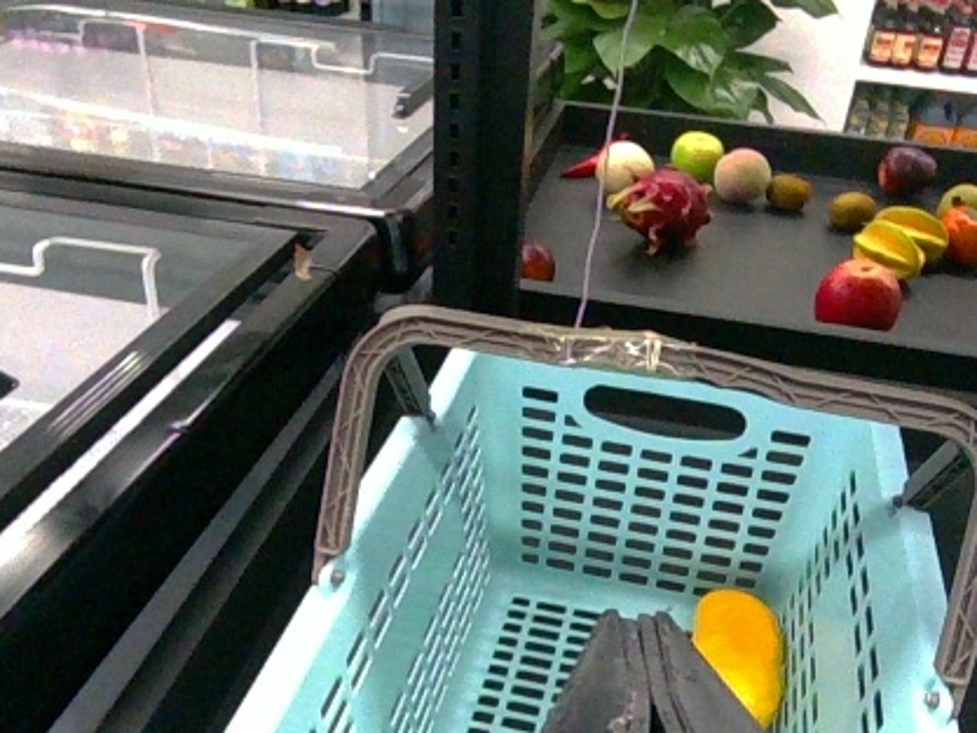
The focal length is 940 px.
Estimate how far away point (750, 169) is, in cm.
142.6
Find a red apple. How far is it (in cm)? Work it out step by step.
Position in the image: (856, 291)
Opposite edges: (819, 287), (901, 299)
Span in the image = √((901 - 819)² + (299 - 287)²) = 83 px
Real span ≈ 9.2 cm
Depth = focal length × real span / span in the image = 940 × 9.2 / 83 = 104.2 cm
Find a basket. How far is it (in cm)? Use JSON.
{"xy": [540, 502], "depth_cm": 68.2}
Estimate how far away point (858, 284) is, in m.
1.082
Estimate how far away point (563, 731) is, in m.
0.078
